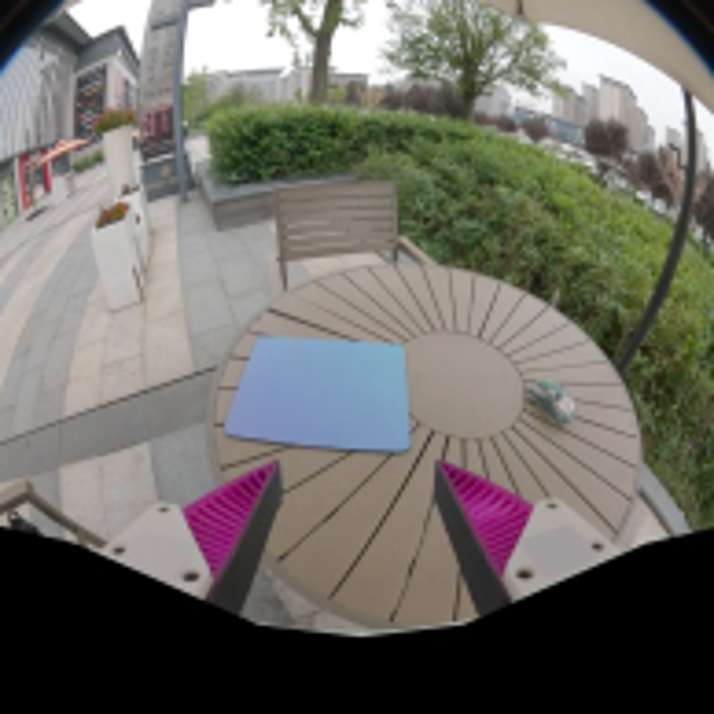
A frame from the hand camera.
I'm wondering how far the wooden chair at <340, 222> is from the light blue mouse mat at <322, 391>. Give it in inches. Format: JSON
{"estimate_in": 34.8}
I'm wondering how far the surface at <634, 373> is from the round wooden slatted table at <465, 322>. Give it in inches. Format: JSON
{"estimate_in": 53.3}
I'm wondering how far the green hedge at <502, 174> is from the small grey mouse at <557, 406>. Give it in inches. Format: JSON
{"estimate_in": 110.6}
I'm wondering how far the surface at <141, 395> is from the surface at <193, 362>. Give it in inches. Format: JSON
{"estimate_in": 13.3}
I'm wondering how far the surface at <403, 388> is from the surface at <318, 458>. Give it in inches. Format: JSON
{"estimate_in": 6.9}
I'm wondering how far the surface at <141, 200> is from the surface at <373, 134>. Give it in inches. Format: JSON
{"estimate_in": 105.7}
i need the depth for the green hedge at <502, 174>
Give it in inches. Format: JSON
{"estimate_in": 94.4}
